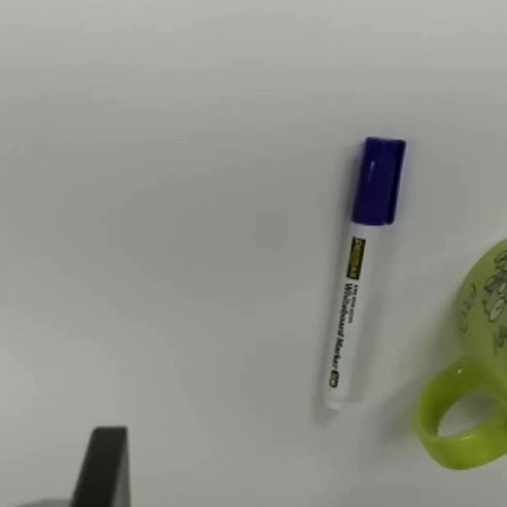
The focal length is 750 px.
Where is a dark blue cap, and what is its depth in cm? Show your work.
Location: (384, 150)
Edge pixels: (371, 225), (385, 139)
Apparent span = √((385 − 371)² + (225 − 139)²) = 87 px
Actual span ≈ 3.7 cm
Distance = focal length × actual span ÷ apparent span = 750 × 3.7 ÷ 87 = 31.9 cm
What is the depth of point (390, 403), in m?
0.39
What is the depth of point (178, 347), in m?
0.38
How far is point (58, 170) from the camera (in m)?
0.35
